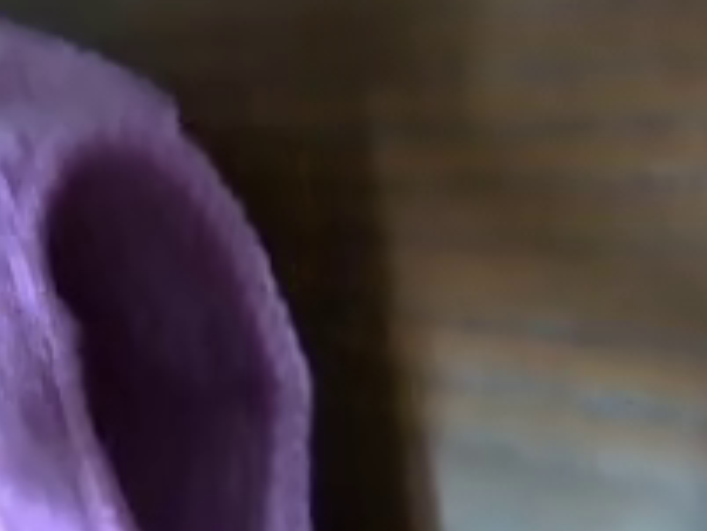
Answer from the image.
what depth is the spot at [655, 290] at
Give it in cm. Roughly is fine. Estimated at 11 centimetres.
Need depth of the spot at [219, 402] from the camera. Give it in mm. Depth: 122 millimetres.
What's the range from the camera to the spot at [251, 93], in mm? Around 134 millimetres.
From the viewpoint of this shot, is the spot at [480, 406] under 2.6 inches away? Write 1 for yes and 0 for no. 0
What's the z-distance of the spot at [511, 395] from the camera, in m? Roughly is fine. The spot at [511, 395] sits about 0.12 metres away.
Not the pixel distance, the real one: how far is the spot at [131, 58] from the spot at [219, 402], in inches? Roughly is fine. roughly 2 inches
